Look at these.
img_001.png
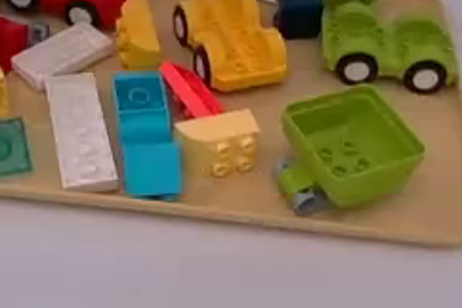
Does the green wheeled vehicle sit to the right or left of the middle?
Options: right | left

right

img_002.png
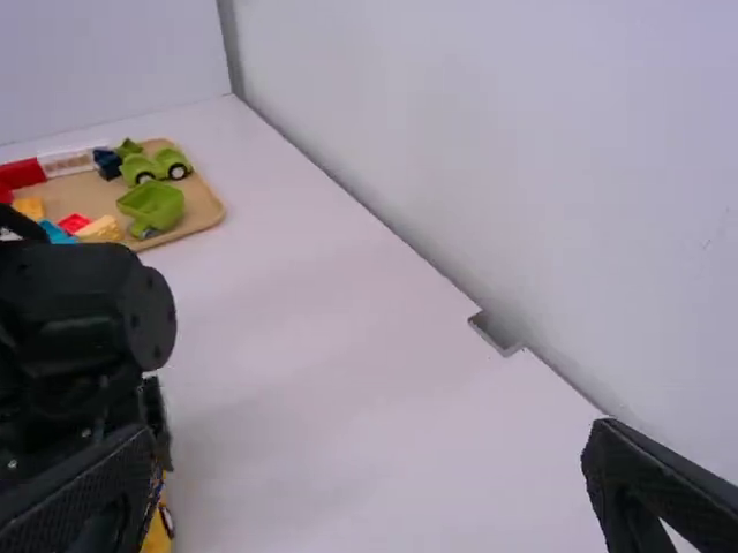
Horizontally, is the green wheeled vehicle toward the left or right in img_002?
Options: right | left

left

